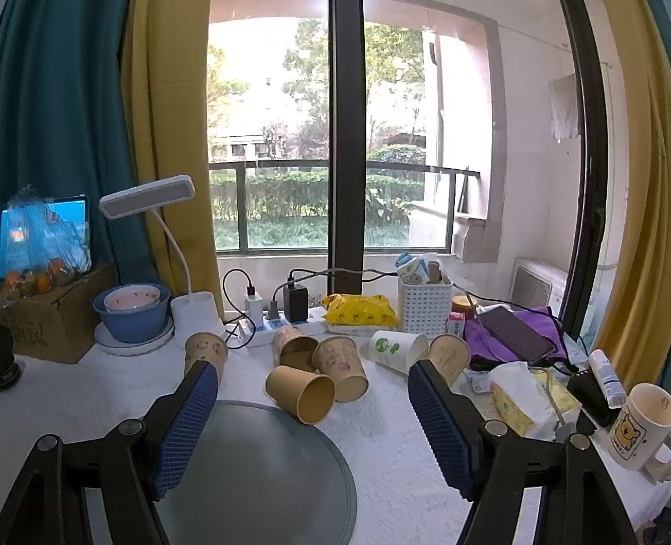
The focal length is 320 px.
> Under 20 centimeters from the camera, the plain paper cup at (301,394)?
no
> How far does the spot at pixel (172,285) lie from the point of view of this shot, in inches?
23.3 inches
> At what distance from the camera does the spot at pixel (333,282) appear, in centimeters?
71.5 centimeters
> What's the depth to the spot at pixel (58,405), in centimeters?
31.6 centimeters
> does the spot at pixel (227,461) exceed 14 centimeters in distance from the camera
yes
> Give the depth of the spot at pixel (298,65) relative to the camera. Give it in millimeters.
1623 millimeters
